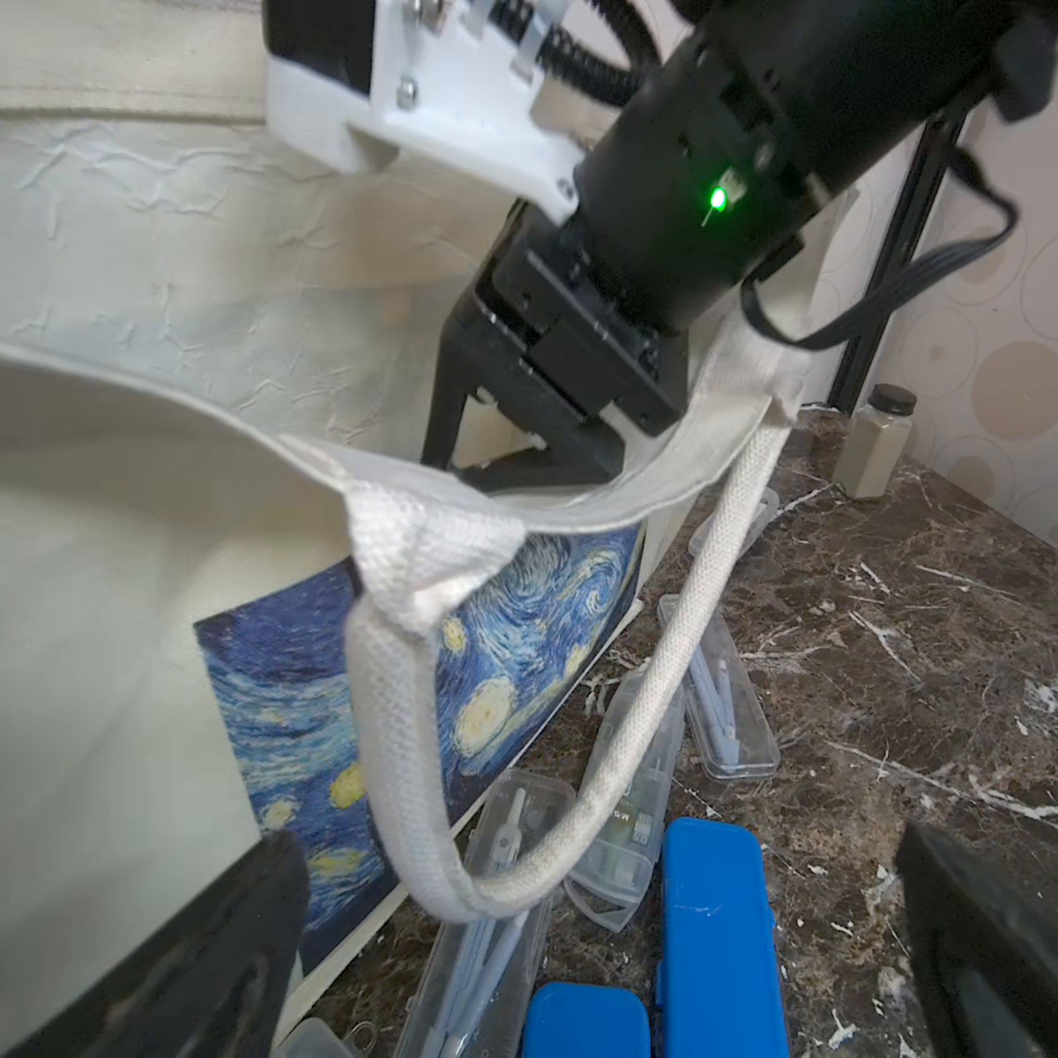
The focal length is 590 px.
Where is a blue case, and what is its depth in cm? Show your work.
Location: (716, 979)
Endpoints: (665, 946), (773, 933)
Apparent size = sqrt((773 - 665)^2 + (946 - 933)^2) = 109 px
Actual size ≈ 5.1 cm
Depth = focal length * actual size / apparent size = 590 * 5.1 / 109 = 27.6 cm
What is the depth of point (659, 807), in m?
0.316
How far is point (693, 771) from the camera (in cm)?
35.2
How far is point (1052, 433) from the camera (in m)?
0.660
